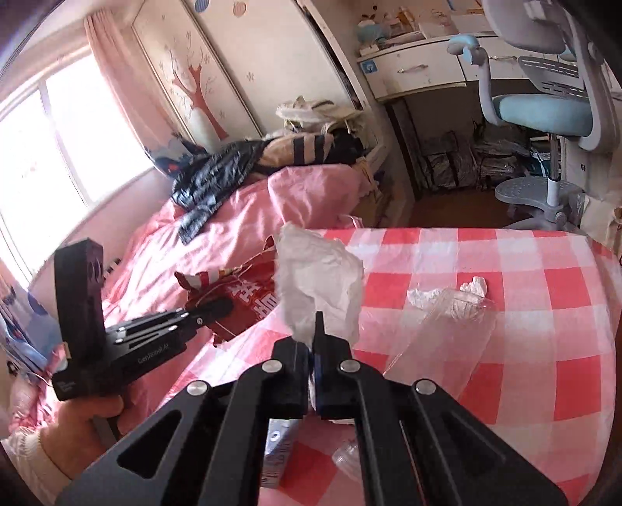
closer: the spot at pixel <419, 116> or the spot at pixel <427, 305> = the spot at pixel <427, 305>
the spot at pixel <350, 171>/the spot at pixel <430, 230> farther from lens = the spot at pixel <350, 171>
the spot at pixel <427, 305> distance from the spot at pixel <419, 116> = 142 centimeters
